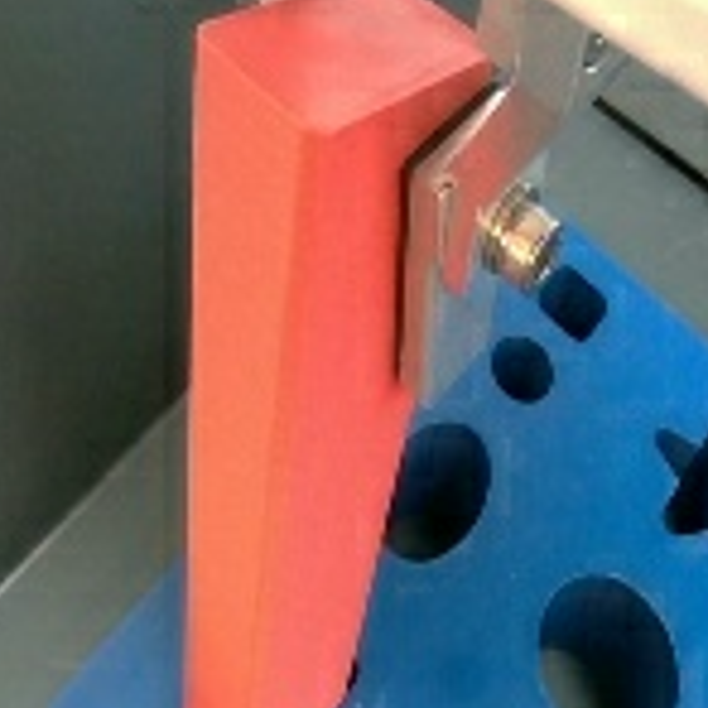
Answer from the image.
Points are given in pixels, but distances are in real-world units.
the spot at pixel 79,146–the spot at pixel 257,671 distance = 0.148 meters
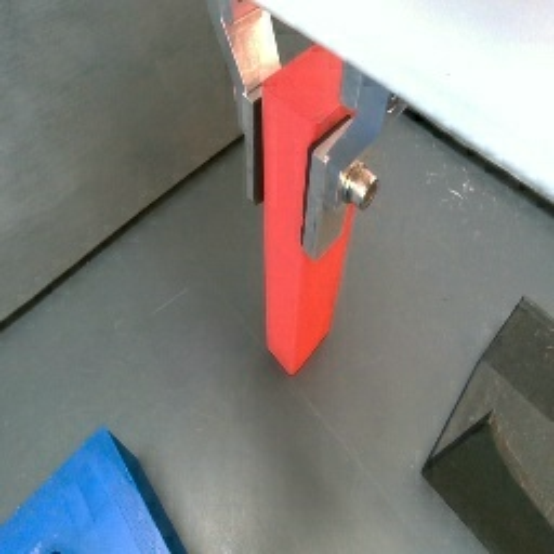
the spot at pixel 483,260–the spot at pixel 405,139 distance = 0.122 meters
